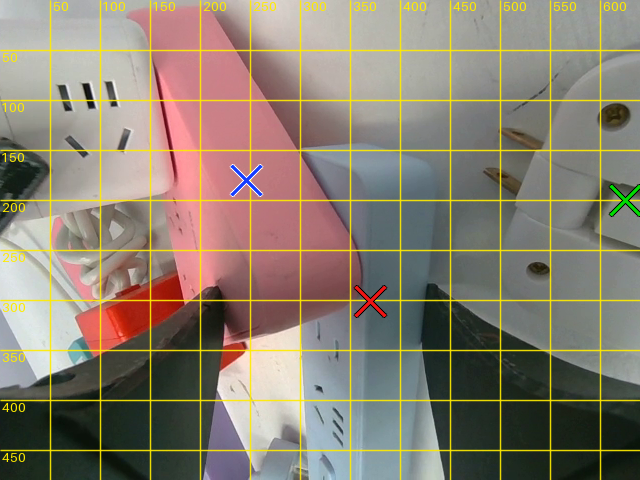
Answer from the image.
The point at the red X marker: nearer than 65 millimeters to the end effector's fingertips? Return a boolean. True
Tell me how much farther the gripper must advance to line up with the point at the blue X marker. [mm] 11 millimeters
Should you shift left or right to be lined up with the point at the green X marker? Right
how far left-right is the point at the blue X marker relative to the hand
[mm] Left 22 millimeters
